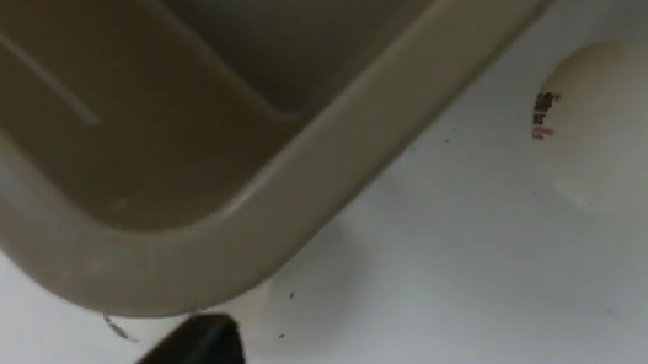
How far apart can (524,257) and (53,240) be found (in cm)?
11.9

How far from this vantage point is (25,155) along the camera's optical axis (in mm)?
198

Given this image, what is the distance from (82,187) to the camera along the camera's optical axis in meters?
0.203

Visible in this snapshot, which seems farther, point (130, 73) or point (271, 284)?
point (271, 284)

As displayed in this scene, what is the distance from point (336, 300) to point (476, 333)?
36mm

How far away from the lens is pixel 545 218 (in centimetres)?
27.0

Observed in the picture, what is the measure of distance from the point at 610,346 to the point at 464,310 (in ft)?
0.120

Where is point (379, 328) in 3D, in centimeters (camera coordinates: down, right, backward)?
(3.6, 1.4, -27.9)

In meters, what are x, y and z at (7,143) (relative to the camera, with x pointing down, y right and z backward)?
(-0.007, -0.052, -0.198)

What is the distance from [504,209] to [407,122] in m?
0.095

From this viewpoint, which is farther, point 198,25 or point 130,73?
point 198,25

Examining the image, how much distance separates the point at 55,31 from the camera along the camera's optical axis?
0.243m

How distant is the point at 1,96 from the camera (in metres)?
0.206

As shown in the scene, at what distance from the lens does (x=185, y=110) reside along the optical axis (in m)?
0.261

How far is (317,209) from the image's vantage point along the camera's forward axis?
18.8 centimetres

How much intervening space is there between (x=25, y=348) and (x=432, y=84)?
15.6 centimetres

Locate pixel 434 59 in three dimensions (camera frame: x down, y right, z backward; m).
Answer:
(-0.020, 0.018, -0.184)

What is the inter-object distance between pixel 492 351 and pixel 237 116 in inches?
3.33

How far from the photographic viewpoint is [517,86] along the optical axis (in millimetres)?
272

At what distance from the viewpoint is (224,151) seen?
26.0 centimetres
